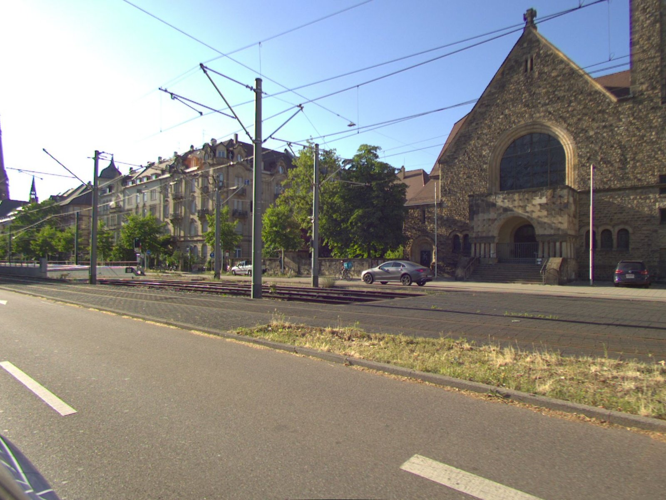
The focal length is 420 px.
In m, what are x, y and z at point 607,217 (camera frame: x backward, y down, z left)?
(-30.50, -2.36, -20.44)

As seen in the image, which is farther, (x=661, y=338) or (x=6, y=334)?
(x=6, y=334)

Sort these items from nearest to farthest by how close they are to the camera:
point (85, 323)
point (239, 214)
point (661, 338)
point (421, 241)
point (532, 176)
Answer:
1. point (661, 338)
2. point (85, 323)
3. point (532, 176)
4. point (421, 241)
5. point (239, 214)

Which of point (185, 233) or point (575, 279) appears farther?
point (185, 233)

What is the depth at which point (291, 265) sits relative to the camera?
4390 centimetres

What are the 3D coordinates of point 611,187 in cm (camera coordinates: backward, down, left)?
(-3038, -449, -2065)

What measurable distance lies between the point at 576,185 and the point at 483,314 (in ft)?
89.4

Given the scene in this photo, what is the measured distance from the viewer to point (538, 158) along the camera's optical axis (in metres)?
34.5

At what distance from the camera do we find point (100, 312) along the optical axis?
11001 mm

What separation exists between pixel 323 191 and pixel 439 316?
123ft

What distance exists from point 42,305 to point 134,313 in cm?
496

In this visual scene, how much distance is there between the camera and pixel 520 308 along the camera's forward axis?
452 inches

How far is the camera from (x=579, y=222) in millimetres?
31751

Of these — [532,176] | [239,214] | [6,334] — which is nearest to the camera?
[6,334]

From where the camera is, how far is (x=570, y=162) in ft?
107

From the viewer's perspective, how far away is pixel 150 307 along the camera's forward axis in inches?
449

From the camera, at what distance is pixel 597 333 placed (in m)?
7.49

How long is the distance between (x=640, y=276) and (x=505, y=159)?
15.5 m

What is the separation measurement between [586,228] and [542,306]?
2347cm

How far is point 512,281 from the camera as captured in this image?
2931cm

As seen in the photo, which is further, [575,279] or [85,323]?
[575,279]

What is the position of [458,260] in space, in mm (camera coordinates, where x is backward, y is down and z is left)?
(-38363, 965, -11643)

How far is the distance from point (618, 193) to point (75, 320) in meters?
34.2
